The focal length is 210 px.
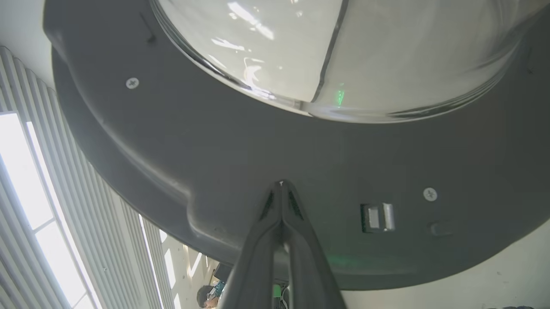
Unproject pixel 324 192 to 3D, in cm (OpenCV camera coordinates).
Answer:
(2.7, 2.0, 11.3)

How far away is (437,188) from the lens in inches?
4.66

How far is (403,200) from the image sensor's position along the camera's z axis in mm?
115

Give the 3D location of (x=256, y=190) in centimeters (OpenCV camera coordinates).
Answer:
(-0.9, 1.9, 11.1)

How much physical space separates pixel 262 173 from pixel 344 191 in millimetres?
45

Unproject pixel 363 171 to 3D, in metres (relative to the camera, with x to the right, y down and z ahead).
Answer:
(0.050, 0.009, 0.117)

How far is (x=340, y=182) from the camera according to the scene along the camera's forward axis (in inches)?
4.50

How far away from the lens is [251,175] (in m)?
0.112

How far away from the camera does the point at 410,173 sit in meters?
0.117

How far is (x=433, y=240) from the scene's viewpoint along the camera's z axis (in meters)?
0.116

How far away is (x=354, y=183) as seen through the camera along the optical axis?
115 millimetres

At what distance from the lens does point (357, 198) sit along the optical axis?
0.115 metres

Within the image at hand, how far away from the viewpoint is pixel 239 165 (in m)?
0.113
